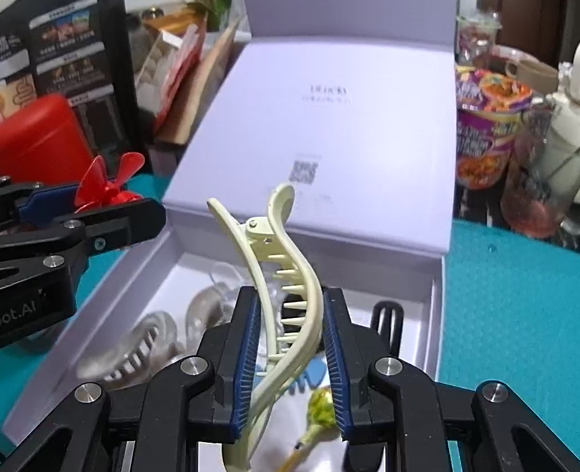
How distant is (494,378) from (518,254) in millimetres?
118

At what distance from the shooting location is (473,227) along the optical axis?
290mm

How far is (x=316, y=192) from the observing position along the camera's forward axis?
0.822 feet

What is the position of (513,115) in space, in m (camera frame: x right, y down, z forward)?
(0.220, -0.113, 0.283)

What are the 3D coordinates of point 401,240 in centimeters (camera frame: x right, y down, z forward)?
(7.3, 0.4, 22.3)

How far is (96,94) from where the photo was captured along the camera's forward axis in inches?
12.44

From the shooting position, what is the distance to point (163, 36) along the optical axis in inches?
14.28

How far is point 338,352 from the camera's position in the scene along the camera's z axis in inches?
3.43

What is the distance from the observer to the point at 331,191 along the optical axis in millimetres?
248

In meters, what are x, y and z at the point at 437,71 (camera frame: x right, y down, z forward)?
(0.135, -0.146, 0.276)

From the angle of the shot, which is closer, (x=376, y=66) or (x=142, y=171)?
(x=376, y=66)

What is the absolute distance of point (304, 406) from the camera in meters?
0.21

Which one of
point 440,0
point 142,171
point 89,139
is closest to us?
point 440,0

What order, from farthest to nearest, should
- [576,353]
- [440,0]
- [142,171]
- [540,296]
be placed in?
[142,171] > [440,0] > [540,296] > [576,353]

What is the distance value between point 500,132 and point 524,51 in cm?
357.9

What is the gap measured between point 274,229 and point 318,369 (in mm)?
134

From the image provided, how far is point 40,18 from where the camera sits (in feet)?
0.83

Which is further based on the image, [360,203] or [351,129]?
[351,129]

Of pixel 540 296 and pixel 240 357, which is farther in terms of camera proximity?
pixel 540 296

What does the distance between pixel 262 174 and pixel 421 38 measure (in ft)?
0.70

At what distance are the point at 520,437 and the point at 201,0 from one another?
2.035 ft

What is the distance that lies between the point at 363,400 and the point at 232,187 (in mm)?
218

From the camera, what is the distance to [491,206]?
339 mm
